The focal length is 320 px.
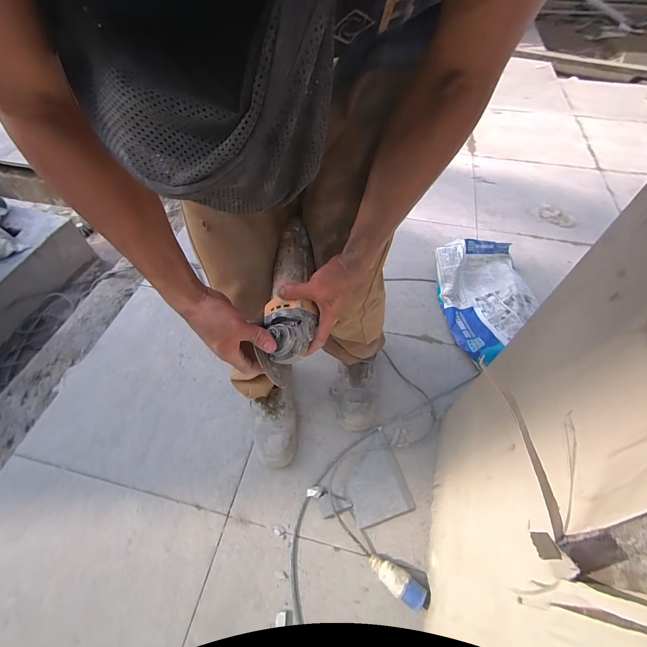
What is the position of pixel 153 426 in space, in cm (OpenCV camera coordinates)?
(-46.1, 27.9, 86.3)

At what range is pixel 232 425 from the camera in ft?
2.832

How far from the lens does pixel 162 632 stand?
0.623 metres

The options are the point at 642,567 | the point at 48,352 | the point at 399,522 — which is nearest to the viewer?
the point at 642,567

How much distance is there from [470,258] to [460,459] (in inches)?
28.49

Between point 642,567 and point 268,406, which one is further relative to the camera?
point 268,406

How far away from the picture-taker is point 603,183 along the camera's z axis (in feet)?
4.843

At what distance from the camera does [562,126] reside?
6.033ft

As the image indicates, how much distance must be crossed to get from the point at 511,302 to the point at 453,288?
17.4cm

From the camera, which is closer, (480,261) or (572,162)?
(480,261)

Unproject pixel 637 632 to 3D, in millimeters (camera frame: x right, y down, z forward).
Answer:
(217, 213, 220)

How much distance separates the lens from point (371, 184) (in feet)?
1.284

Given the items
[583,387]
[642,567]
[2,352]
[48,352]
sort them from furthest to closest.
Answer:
[2,352]
[48,352]
[583,387]
[642,567]

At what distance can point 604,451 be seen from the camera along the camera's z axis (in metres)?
0.288

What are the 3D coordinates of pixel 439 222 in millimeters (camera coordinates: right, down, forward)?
(483, -420, 1326)

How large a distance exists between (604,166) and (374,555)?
2.008 metres

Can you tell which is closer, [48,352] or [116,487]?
[116,487]

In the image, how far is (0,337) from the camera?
122.2 cm

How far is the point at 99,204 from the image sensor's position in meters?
0.306

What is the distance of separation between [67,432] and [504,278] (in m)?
1.386

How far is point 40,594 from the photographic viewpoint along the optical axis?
0.662 m

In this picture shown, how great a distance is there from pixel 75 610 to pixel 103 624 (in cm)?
6.8

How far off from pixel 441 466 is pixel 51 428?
1.028 metres
